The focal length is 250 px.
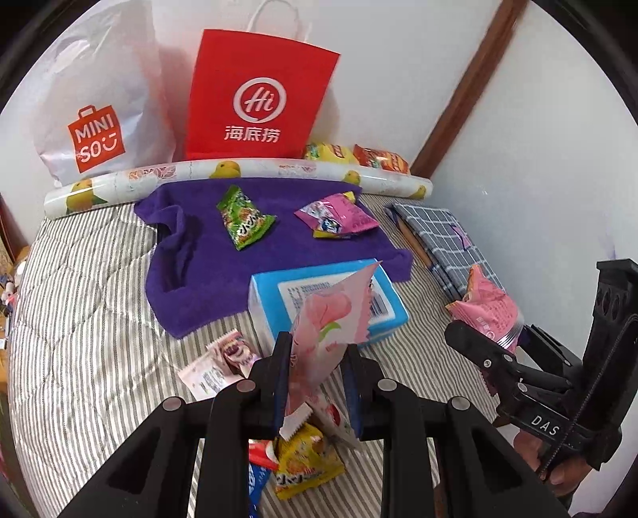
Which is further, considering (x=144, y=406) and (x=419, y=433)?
(x=144, y=406)

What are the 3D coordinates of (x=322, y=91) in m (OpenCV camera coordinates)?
(0.013, -0.319, 0.332)

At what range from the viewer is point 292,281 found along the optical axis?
235 millimetres

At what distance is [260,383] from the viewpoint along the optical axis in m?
0.076

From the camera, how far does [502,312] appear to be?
13.1 centimetres

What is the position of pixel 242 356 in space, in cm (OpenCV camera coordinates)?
(-6.5, 7.1, 20.5)

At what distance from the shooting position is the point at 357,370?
0.277 ft

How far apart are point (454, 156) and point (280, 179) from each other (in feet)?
1.943

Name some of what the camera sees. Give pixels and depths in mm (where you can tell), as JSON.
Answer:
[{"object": "fruit-print roll", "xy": [239, 171], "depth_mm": 351}, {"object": "red paper bag", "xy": [255, 96], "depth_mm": 301}, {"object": "blue tissue pack", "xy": [275, 295], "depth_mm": 220}, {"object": "purple towel", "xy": [279, 255], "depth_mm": 324}, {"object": "green packet", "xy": [243, 219], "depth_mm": 302}, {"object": "white Miniso bag", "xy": [96, 104]}]

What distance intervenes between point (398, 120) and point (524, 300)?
24.50 inches

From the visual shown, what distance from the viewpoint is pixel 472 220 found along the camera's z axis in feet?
2.038

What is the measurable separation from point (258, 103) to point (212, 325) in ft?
1.113

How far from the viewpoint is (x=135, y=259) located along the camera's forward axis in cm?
25.1

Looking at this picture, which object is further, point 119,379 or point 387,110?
point 387,110

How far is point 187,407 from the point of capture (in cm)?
6.5

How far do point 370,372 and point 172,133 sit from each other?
1.491 ft

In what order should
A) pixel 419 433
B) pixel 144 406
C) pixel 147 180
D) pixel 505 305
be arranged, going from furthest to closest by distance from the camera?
1. pixel 147 180
2. pixel 144 406
3. pixel 505 305
4. pixel 419 433

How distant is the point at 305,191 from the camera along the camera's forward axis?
0.416 m
